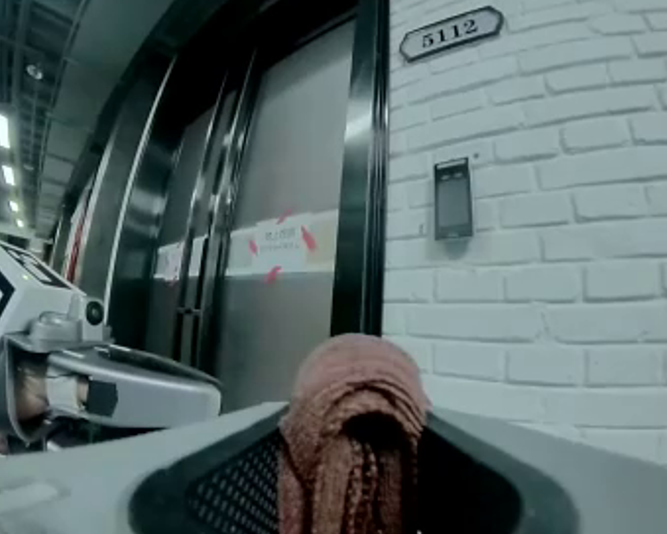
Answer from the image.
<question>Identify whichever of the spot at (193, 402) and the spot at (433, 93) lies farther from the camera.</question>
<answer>the spot at (433, 93)</answer>
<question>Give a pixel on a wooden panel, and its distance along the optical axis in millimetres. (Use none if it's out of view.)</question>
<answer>none</answer>
